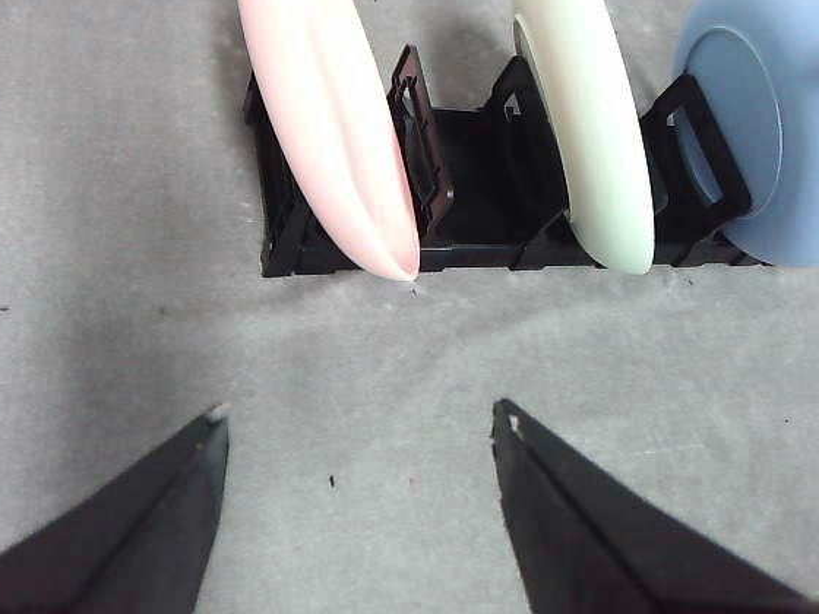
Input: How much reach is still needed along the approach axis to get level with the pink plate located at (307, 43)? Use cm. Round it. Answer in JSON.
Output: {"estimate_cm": 17}
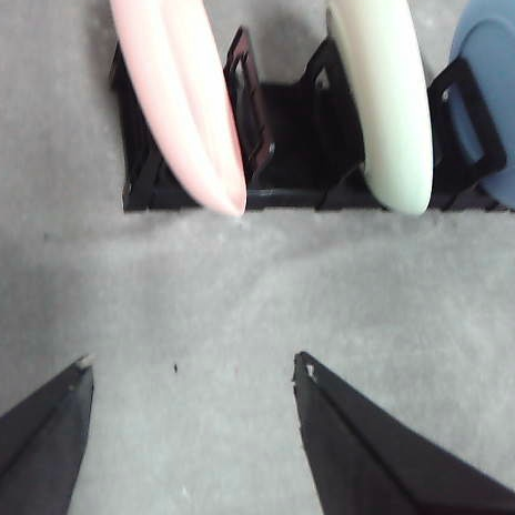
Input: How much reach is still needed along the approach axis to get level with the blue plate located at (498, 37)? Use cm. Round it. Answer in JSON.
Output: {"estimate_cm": 31}
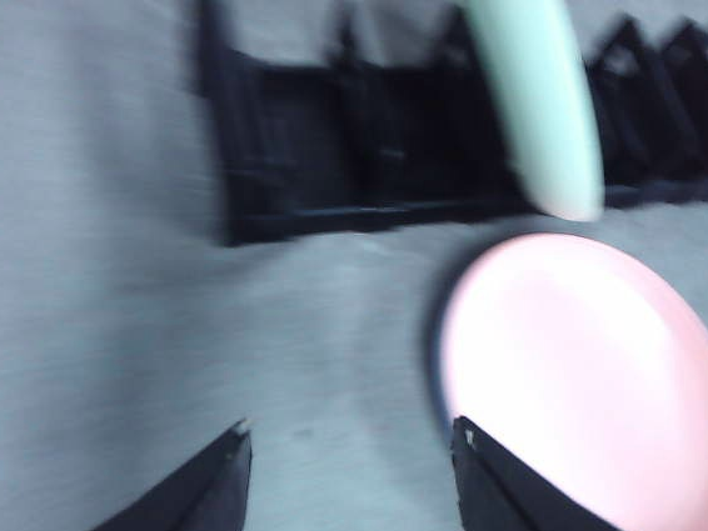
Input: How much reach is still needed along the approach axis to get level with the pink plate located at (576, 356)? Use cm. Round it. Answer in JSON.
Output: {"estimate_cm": 23}
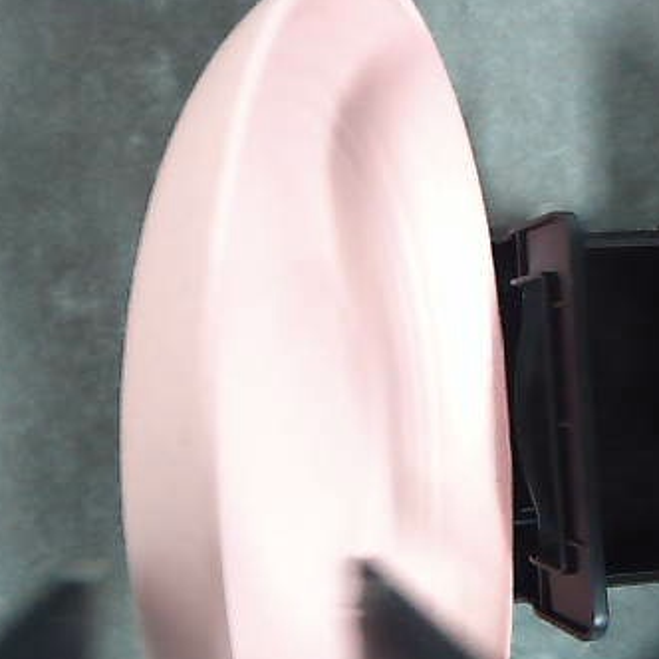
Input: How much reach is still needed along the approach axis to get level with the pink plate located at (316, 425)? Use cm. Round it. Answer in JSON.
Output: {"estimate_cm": 10}
